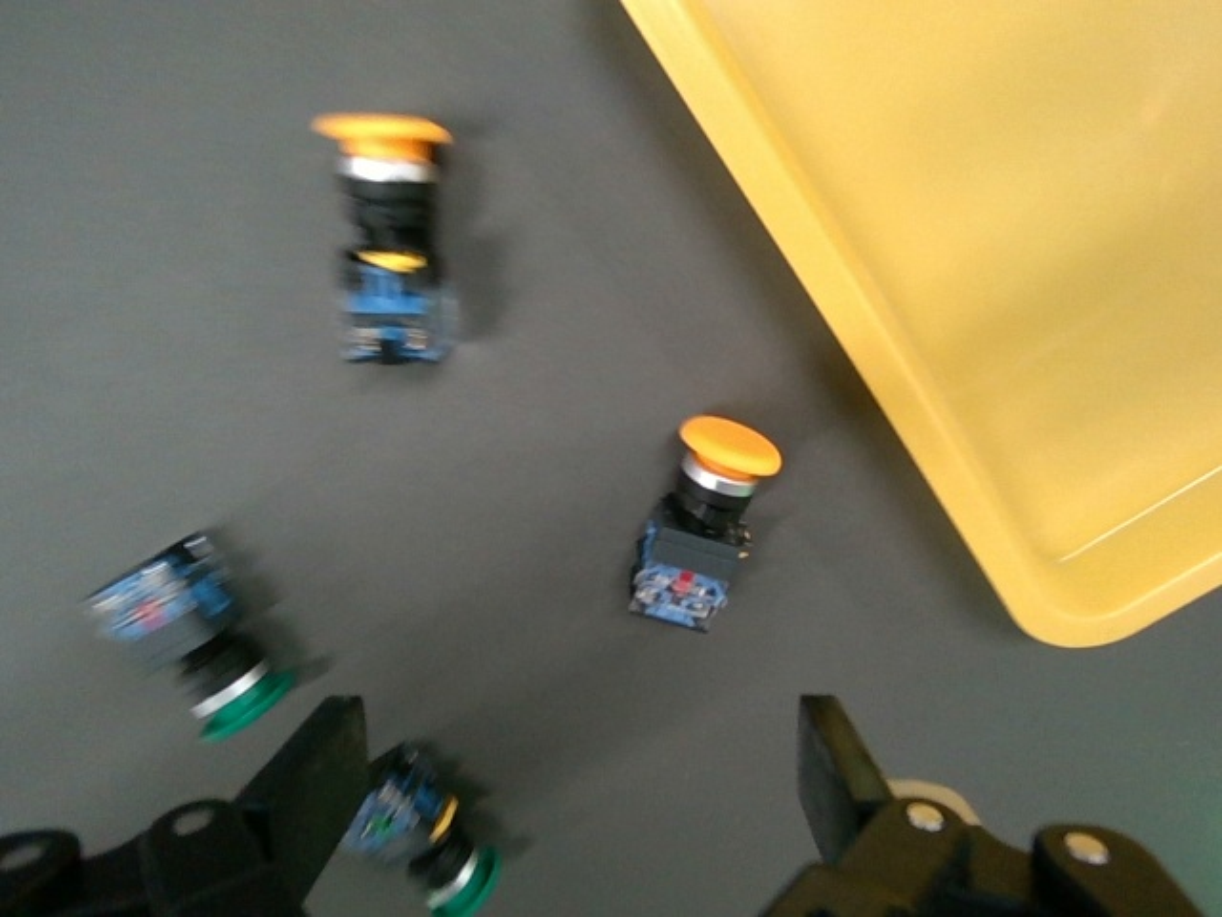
Does moving the orange-yellow button at (367, 134) rightward, as the camera sees it, eat into the gap between it and the yellow button at (728, 447)?
Yes
If the left and right halves of the photo were swapped, would the part of the yellow tray at (986, 180) end up in the right half?
No
Would moving the gripper rightward in the image take it from the orange-yellow button at (367, 134) toward the yellow button at (728, 447)?
Yes
If you pull the yellow tray at (986, 180) toward the centre of the photo, on which side of it are you, right or left?
Left
